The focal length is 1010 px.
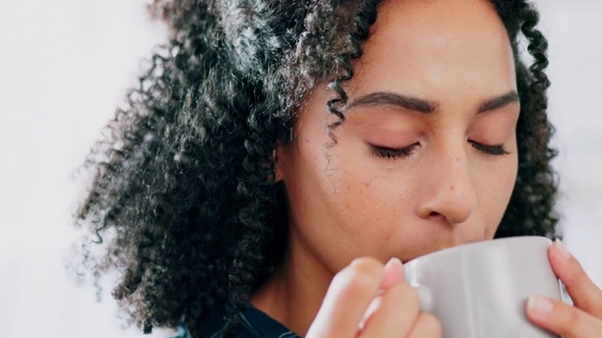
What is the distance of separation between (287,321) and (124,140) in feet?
0.85

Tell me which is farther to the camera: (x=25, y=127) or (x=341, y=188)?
(x=25, y=127)

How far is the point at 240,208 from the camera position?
1.03 metres

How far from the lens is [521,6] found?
3.19ft

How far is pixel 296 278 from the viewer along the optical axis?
1032 mm

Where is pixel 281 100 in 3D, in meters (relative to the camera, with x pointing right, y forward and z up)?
(-0.02, 0.94, 0.06)

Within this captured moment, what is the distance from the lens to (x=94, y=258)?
111 cm

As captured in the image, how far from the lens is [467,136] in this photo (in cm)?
90

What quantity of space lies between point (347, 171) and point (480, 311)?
0.73ft

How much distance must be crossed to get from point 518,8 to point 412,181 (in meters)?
0.23

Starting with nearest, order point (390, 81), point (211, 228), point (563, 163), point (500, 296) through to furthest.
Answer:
point (500, 296) → point (390, 81) → point (211, 228) → point (563, 163)

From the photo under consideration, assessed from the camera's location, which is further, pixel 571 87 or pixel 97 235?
pixel 571 87

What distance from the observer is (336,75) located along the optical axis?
88cm

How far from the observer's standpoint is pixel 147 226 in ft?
3.37

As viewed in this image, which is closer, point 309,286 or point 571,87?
point 309,286

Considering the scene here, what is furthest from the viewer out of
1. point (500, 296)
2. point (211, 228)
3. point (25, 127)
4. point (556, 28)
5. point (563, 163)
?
point (556, 28)

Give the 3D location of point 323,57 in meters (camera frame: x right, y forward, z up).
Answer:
(0.02, 0.88, 0.10)

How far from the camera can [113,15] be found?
94.7 inches

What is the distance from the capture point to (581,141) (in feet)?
9.03

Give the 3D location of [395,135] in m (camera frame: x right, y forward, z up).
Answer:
(0.08, 0.87, 0.03)

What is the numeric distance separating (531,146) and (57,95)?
1.49m

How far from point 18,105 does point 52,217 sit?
262 millimetres

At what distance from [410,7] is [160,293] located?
15.0 inches
